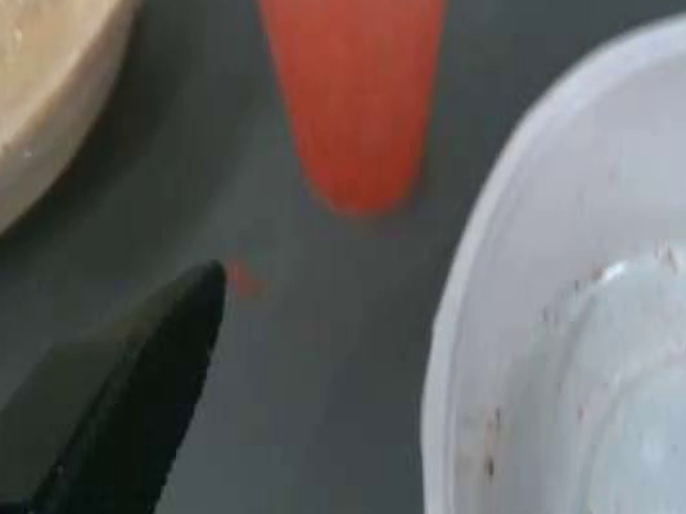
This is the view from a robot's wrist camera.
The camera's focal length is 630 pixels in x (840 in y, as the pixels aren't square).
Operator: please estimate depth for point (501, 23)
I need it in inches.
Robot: The camera is 12.1 inches from point (501, 23).
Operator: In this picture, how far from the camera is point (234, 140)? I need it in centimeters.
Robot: Maybe 29.3 centimeters.
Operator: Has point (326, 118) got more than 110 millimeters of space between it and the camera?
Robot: yes
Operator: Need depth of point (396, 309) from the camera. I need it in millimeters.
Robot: About 259 millimeters from the camera.
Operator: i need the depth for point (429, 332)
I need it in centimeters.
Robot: The camera is 25.4 centimeters from point (429, 332).
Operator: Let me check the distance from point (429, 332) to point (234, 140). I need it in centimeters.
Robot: Approximately 11.2 centimeters.
